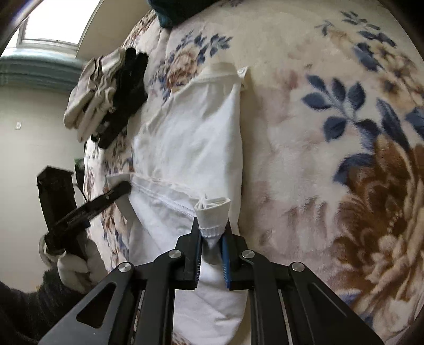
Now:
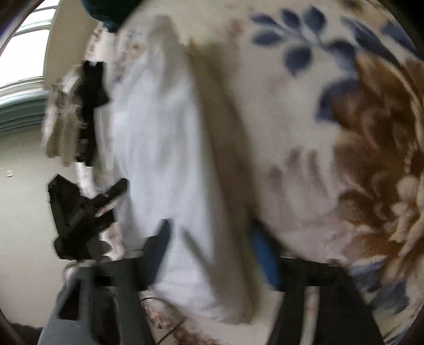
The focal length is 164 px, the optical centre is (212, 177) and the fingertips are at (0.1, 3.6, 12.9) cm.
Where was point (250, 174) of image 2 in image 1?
[272, 209]
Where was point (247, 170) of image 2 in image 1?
[270, 205]
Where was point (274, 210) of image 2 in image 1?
[284, 240]
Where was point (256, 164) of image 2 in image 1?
[279, 201]
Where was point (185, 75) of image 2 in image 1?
[232, 106]
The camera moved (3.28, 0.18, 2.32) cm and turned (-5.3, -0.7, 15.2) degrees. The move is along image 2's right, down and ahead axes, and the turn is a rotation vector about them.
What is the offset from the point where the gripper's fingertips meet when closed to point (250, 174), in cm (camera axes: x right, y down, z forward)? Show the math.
In image 1: (272, 209)
Lens distortion: too large to triangulate
Depth: about 12.2 cm
Right of the camera = (x - centre x) * depth / focal length = (250 - 212) * 12.2 / 164 = 2.8 cm
Down from the camera = (y - centre y) * depth / focal length = (174 - 177) * 12.2 / 164 = -0.2 cm
From the fingertips = (right, down, depth) - fingertips = (2.8, -0.2, 12.2) - (0.1, 3.6, 12.9) = (2.7, -3.8, -0.7) cm
Would the fingertips close on that exact spot? no
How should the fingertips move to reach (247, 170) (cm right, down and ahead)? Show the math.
In image 1: (270, 205)
Lens distortion: too large to triangulate
Depth: about 12.3 cm
Right of the camera = (x - centre x) * depth / focal length = (247 - 212) * 12.3 / 164 = 2.6 cm
Down from the camera = (y - centre y) * depth / focal length = (170 - 177) * 12.3 / 164 = -0.5 cm
From the fingertips = (right, down, depth) - fingertips = (2.6, -0.5, 12.3) - (0.1, 3.6, 12.9) = (2.5, -4.1, -0.6) cm
Would the fingertips close on that exact spot? no
